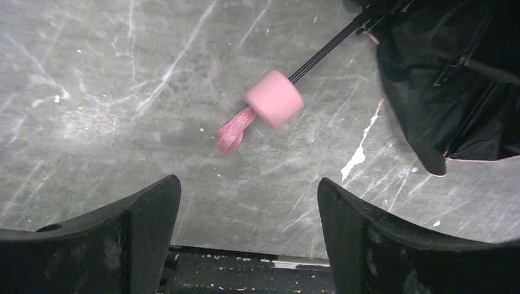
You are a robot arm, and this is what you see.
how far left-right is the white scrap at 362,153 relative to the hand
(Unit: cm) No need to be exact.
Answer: 11 centimetres to the right, roughly.
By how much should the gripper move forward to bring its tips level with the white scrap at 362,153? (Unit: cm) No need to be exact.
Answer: 8 centimetres or so.
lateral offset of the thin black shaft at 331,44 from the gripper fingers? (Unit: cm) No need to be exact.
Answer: My estimate is 6 centimetres to the right.
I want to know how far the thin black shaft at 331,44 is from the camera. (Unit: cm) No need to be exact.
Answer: The depth is 21 centimetres.
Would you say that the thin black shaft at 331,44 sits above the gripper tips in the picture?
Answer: Yes.
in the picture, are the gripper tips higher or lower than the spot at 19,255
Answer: In the picture, the gripper tips appear higher than the spot at 19,255.
